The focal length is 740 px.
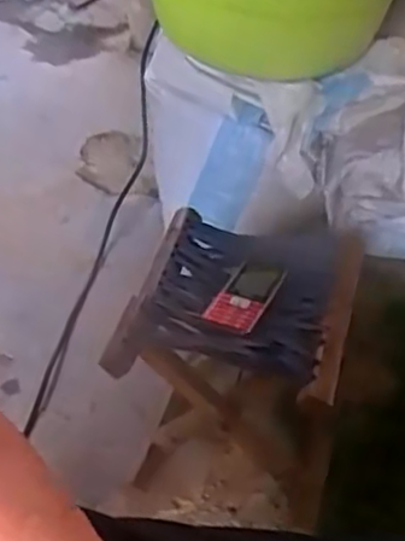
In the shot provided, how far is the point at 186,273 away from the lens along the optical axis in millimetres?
835

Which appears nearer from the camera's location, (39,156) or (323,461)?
(323,461)

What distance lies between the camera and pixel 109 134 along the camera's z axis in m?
1.506

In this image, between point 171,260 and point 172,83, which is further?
point 172,83

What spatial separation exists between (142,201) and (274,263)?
1.688ft

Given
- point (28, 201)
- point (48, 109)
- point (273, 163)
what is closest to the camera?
point (273, 163)

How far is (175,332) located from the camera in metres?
0.753

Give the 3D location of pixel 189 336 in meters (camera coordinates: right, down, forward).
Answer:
(-0.013, 0.068, 0.747)

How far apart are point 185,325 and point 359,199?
29.9cm

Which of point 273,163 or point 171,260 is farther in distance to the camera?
point 273,163

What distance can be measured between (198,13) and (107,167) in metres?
0.473

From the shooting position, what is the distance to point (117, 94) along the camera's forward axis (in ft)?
5.160

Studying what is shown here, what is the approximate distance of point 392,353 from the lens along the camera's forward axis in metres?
1.078

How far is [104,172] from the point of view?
142.2 centimetres

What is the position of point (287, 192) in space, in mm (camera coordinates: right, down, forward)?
(124, -111, 1087)

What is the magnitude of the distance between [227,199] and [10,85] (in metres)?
0.826

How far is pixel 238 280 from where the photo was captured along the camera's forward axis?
825 millimetres

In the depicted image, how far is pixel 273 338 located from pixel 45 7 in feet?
5.273

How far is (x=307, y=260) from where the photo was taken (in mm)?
849

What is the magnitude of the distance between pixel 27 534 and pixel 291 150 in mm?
842

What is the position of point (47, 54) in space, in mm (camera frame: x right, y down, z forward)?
(-370, -510, 1828)

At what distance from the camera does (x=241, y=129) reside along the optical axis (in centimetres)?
111.0

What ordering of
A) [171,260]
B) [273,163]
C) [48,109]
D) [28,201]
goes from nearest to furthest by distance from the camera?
[171,260]
[273,163]
[28,201]
[48,109]
